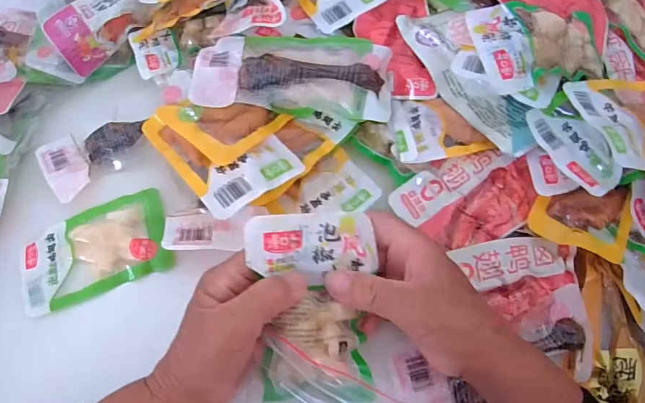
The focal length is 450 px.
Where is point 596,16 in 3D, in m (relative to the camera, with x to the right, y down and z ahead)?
(0.248, -0.178, 0.322)

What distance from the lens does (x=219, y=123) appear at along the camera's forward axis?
1.135 ft

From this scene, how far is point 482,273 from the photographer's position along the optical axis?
0.312 m

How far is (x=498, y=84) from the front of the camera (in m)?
0.303

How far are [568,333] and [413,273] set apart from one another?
5.77 inches

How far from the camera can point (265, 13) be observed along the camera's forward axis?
0.381 meters

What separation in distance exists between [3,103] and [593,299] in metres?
0.586

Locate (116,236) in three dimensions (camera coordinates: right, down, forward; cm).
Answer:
(-16.5, 2.4, 33.3)

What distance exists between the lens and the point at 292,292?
9.83 inches

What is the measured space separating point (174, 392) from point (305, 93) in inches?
10.26

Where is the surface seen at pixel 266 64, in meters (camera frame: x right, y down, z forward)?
(-0.044, -0.116, 0.360)

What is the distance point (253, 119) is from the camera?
35.8 cm

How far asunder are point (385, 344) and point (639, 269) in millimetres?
218

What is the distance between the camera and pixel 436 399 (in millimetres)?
279

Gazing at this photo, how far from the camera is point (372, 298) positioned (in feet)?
0.807

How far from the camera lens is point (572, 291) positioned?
0.306 meters
